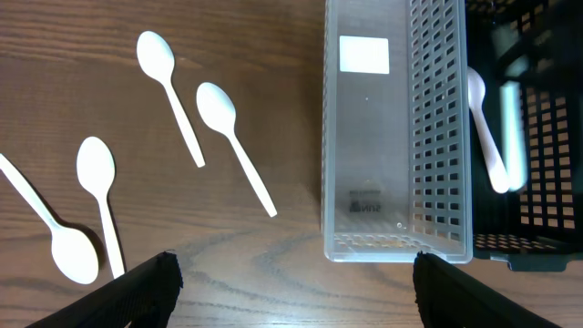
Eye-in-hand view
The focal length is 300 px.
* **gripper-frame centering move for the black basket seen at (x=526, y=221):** 10.2 inches right, 5.1 inches down
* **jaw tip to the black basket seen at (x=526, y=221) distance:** 13.7 inches
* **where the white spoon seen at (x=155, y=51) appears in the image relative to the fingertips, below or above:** Above
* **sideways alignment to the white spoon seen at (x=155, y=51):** 6.2 inches left
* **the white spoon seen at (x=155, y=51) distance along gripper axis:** 11.1 inches
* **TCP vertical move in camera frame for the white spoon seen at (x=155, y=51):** Up
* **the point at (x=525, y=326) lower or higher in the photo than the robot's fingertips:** Lower
